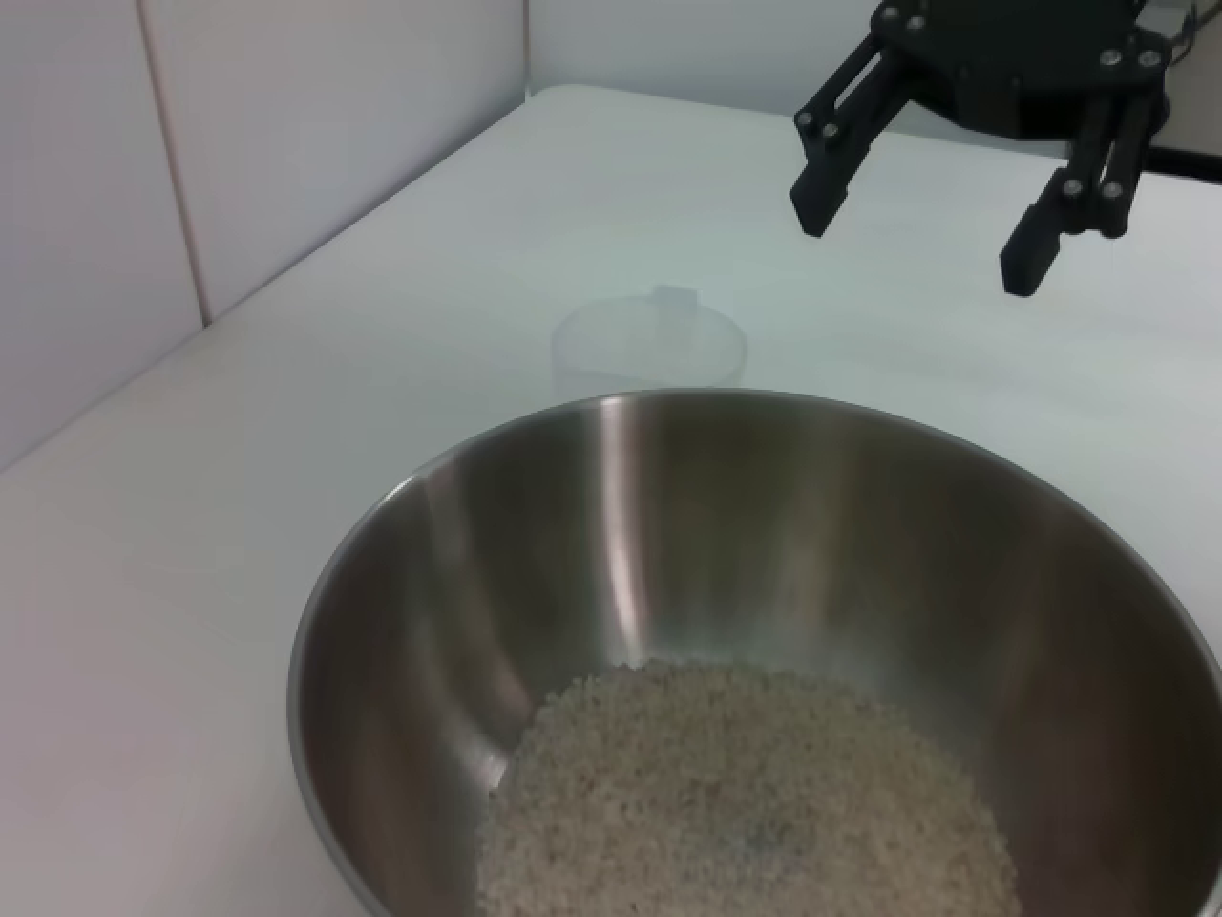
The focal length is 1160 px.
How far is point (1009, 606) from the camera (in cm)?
34.5
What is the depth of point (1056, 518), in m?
0.331
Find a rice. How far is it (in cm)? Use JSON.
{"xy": [747, 805], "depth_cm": 34.9}
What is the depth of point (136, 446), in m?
0.494
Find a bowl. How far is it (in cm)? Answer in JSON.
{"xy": [629, 514], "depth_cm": 38.5}
